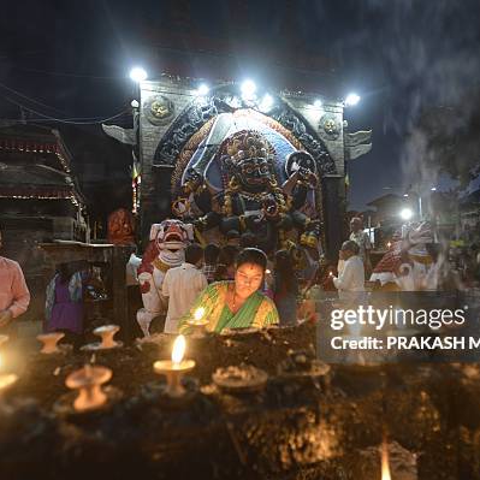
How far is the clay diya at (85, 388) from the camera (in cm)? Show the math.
Edge pixels: (65, 378), (111, 378)
Actual size ≈ 19.2 cm
Size in the image = 111 - 65 = 46 px
Focal length ≈ 320 px
Distance = focal length × actual size / size in the image = 320 × 19.2 / 46 = 133.6 cm
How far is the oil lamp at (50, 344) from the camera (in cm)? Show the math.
Edge pixels: (37, 336), (64, 336)
Actual size ≈ 16.7 cm
Size in the image = 64 - 37 = 27 px
Distance = focal length × actual size / size in the image = 320 × 16.7 / 27 = 197.9 cm
